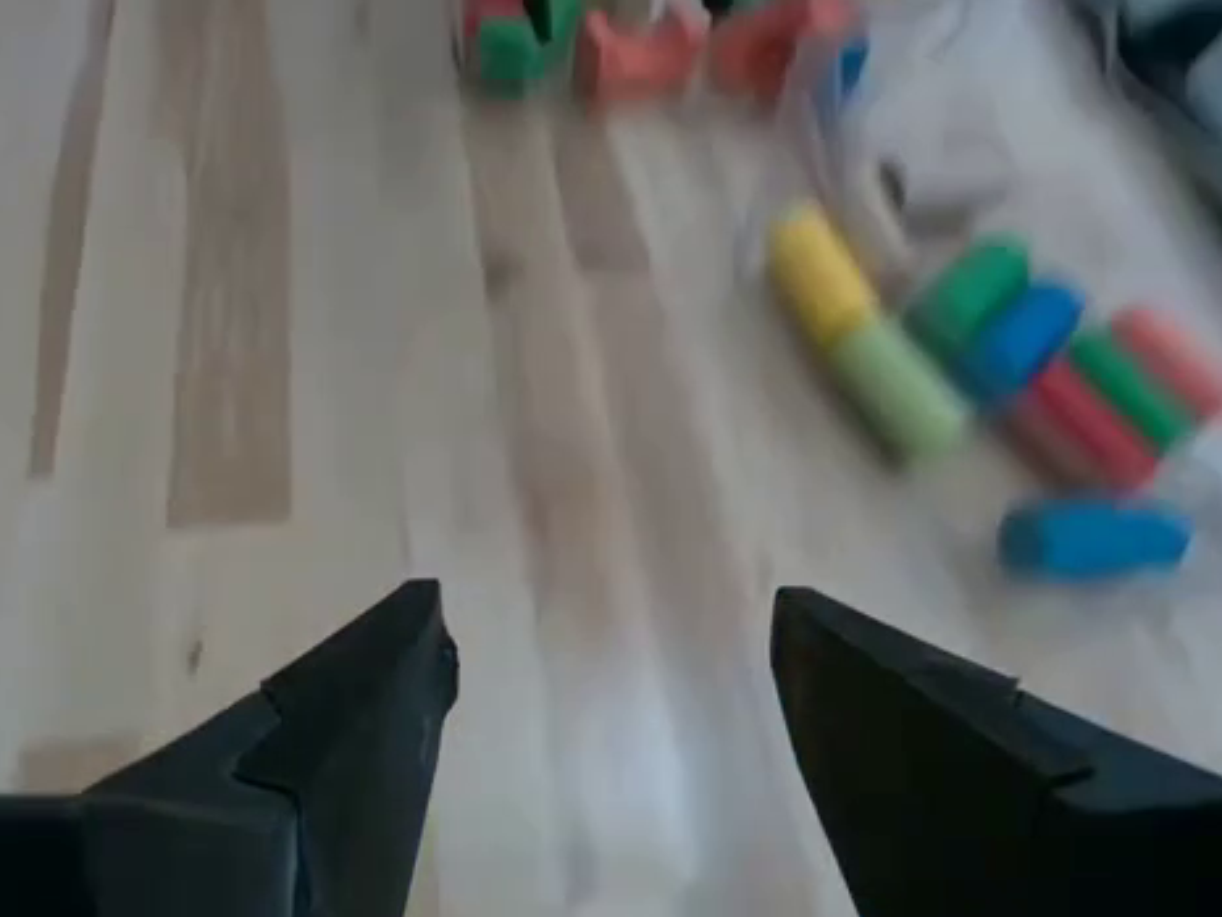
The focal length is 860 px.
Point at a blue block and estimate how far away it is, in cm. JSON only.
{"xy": [1086, 537], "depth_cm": 32.7}
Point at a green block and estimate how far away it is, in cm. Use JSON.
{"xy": [1128, 387], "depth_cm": 36.5}
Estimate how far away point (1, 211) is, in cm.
38.1
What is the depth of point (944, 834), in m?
0.071
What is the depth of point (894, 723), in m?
0.078
